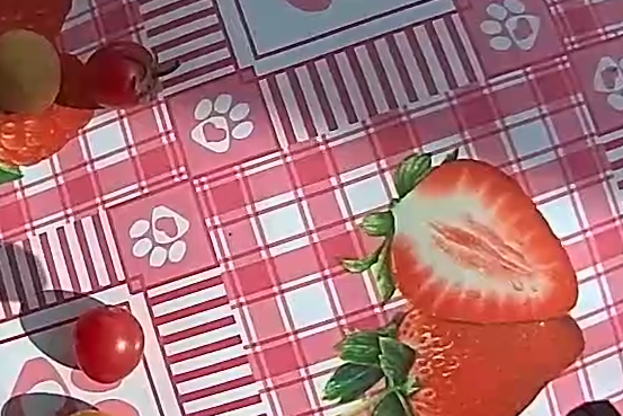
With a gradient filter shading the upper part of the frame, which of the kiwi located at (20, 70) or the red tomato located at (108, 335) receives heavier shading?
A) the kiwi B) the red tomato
A) the kiwi
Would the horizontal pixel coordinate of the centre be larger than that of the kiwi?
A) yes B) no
A) yes
